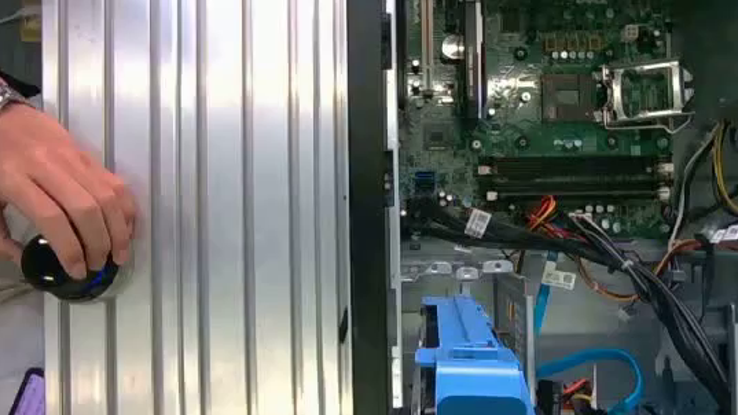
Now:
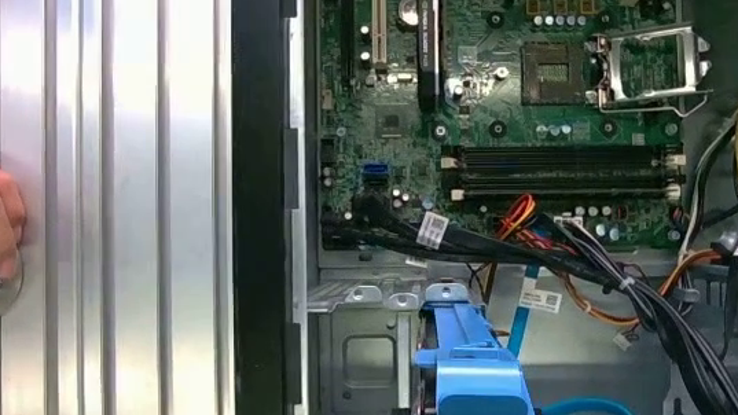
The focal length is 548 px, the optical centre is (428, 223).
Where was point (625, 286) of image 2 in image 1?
[626, 266]
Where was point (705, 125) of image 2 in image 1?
[691, 139]
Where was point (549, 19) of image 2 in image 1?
[563, 54]
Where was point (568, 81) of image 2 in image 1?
[579, 104]
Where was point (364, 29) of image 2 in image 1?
[415, 62]
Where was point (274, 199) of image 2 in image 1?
[375, 200]
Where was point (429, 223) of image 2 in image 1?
[475, 217]
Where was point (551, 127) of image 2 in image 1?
[566, 141]
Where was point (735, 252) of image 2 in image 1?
[711, 240]
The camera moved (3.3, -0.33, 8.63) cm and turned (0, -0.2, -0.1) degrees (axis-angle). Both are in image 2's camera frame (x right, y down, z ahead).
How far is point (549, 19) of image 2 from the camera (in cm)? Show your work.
Same point in image 1: (563, 54)
Lens distortion: small
Without the rotation = (563, 54) rotated by (0, 0.2, 0.1) degrees = (565, 54)
Shift in y = 54 - 19 = 35 px
Pixels from centre = 54 - 223 = -169 px
Depth = (focal length · move down - pixels from centre · move ahead) / shift = (548 · (-0.33) - (-169) · 8.63) / 35 = (-180.84 - (-1458.47)) / 35 = 1277.63 / 35 = 36.5 cm
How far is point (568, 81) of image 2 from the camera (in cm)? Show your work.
Same point in image 1: (579, 104)
Lens distortion: small
Without the rotation = (579, 104) rotated by (0, 0.2, 0.1) degrees = (581, 104)
Shift in y = 104 - 81 = 23 px
Pixels from centre = 104 - 223 = -119 px
Depth = (focal length · move down - pixels from centre · move ahead) / shift = (548 · (-0.33) - (-119) · 8.63) / 23 = (-180.84 - (-1026.97)) / 23 = 846.13 / 23 = 36.8 cm
